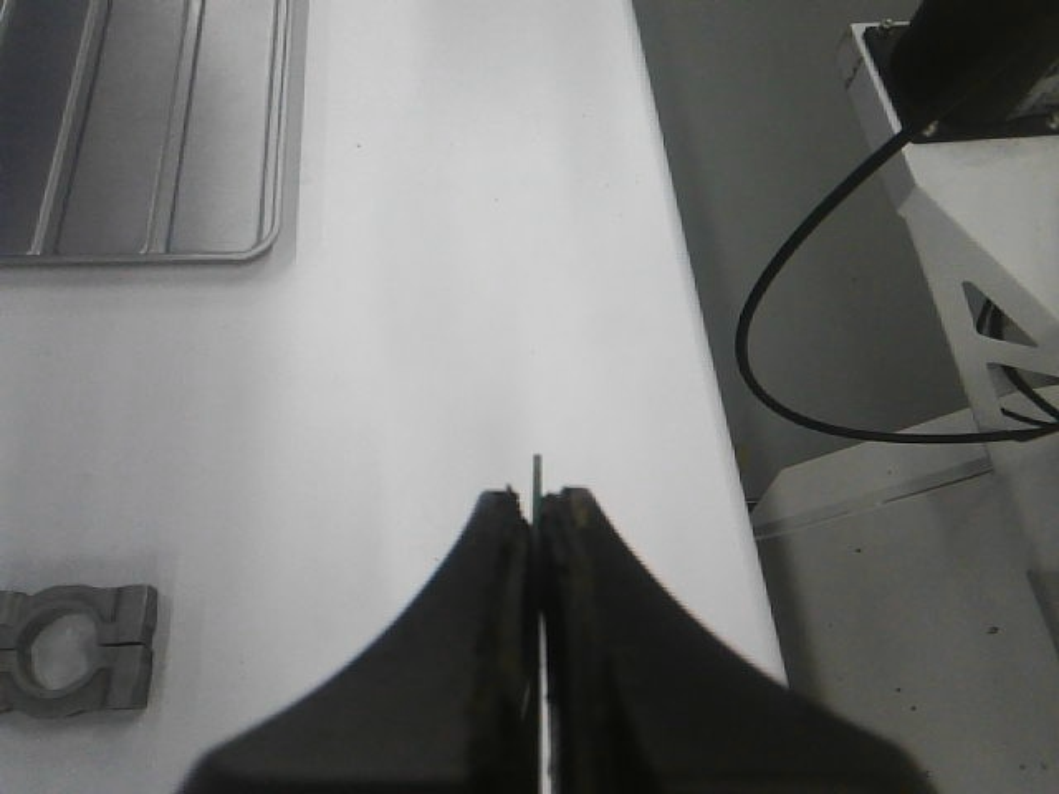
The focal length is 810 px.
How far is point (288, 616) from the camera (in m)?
0.28
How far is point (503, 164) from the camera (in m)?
0.39
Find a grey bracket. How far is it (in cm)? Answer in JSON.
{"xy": [123, 612], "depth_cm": 26.6}
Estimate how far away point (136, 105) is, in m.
0.38
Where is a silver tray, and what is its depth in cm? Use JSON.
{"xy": [144, 106], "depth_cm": 37.7}
